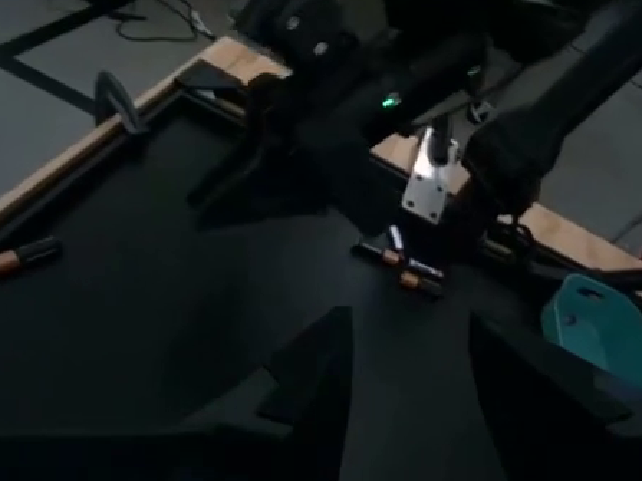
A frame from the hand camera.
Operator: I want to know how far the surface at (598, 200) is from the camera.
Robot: 235.6 cm
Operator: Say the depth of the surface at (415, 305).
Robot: 48.1 cm
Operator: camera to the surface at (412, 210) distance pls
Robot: 54.1 cm
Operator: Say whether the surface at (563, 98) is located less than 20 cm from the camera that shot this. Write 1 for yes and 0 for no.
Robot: 0
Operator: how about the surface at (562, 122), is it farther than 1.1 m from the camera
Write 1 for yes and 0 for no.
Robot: 0
